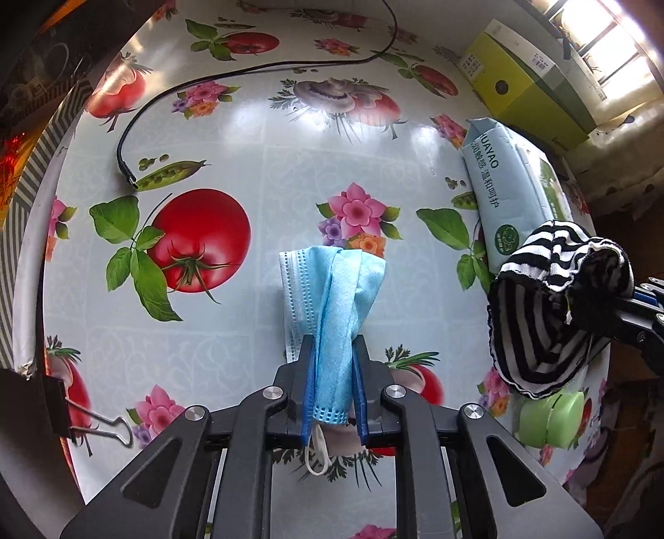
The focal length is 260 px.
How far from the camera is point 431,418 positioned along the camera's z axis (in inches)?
2.55

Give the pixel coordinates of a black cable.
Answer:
(255, 69)

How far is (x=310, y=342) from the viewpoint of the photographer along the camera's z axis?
0.112 metres

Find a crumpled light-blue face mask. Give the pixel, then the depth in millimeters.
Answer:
[332,299], 114 millimeters

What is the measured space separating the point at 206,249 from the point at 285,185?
6.6 centimetres

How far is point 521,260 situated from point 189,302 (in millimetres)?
173

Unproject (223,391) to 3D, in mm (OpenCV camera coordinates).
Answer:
(-61, 65, 126)

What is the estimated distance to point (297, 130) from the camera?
172mm

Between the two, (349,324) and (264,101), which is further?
(264,101)

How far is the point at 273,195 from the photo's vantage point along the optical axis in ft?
0.514

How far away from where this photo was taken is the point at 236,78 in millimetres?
172

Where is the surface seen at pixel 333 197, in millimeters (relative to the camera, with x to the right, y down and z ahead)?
(2, -54, 166)

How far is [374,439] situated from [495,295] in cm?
8.7

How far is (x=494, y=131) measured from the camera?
0.161 meters

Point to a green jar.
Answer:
(548, 419)

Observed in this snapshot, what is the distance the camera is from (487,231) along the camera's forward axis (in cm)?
18.1

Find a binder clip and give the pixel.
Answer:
(100,423)

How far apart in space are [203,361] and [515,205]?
0.240m

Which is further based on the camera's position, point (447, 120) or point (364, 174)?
point (447, 120)

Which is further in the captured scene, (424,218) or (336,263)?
(424,218)

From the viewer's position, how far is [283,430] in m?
0.067
